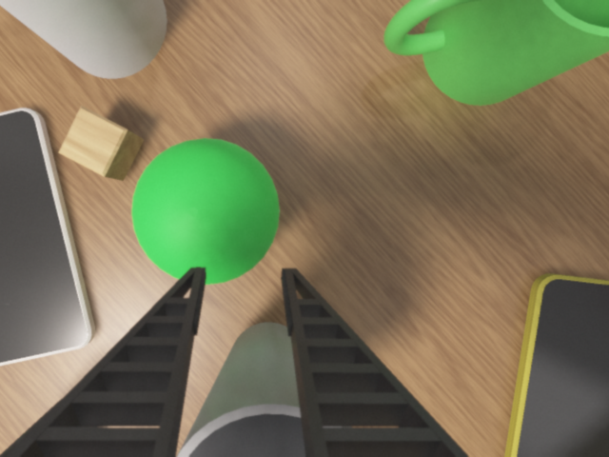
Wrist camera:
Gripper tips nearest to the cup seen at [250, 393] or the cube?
the cup
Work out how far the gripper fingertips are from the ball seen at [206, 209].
~3.5 cm
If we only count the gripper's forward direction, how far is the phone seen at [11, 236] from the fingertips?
~8.5 cm
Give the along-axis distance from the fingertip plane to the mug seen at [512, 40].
~7.0 cm
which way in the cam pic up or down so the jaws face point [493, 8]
up
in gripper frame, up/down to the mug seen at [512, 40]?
6.8 cm up
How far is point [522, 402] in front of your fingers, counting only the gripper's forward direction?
~2.7 cm
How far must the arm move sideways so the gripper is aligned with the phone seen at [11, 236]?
14.2 cm left
